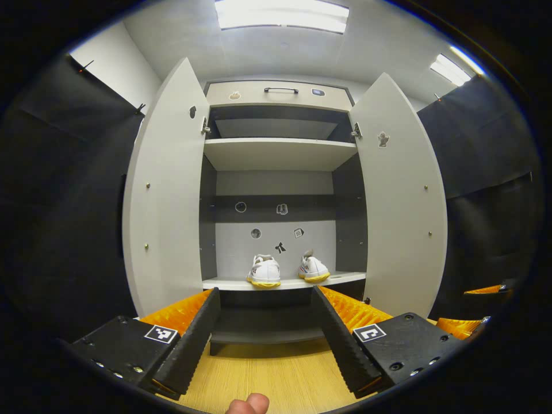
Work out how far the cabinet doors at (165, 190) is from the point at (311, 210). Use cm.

They're about 44.8 centimeters apart.

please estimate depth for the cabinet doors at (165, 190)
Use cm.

It's roughly 23.5 centimeters from the lens.

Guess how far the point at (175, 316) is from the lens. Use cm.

It's 8.3 centimeters away.

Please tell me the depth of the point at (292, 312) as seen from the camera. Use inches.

Maybe 20.6 inches.

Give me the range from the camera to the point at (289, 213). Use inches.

I'd estimate 22.7 inches.

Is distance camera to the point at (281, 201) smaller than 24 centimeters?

No

